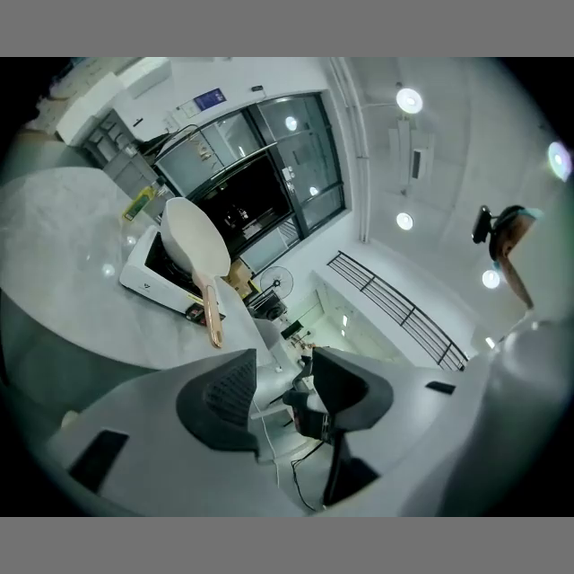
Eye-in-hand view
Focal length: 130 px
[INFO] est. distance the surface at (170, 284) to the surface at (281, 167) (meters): 3.1
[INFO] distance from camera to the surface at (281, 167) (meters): 2.2
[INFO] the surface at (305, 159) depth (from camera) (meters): 2.4
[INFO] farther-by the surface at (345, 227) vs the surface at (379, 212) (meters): 0.8
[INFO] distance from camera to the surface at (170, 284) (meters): 0.3
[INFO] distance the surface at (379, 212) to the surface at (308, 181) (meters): 2.2
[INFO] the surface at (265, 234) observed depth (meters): 3.1
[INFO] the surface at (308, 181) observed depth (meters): 2.9
